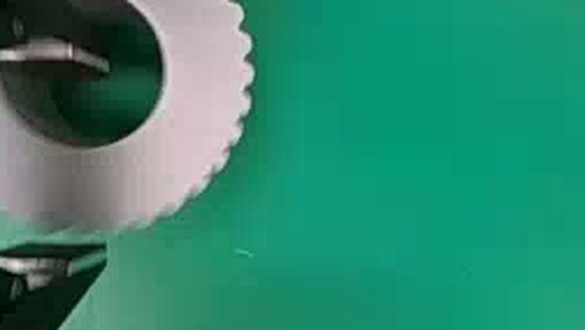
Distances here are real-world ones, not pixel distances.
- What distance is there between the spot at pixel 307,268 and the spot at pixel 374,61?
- My estimate is 11.1 cm.
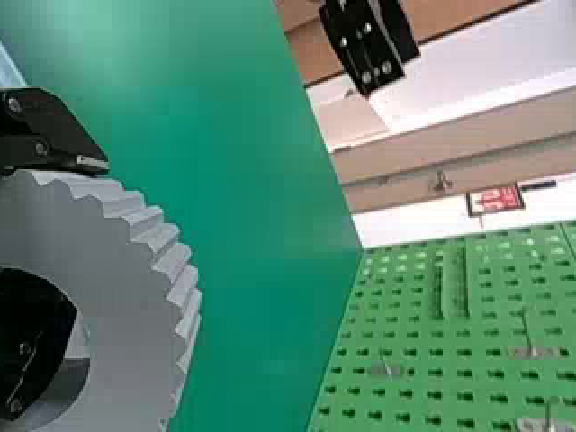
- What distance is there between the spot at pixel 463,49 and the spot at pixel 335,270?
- My estimate is 191.4 cm.
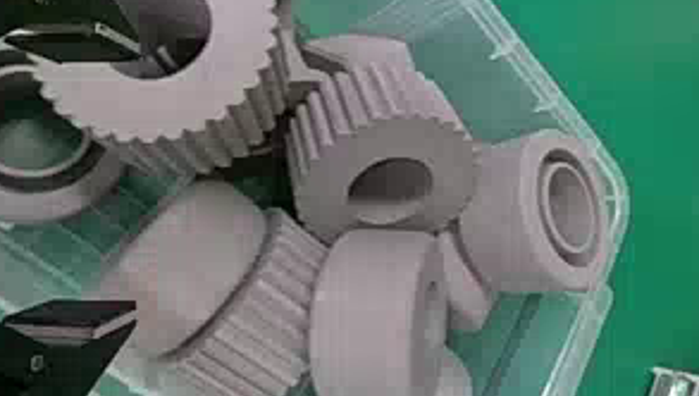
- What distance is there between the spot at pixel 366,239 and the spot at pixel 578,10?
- My estimate is 45.7 cm.
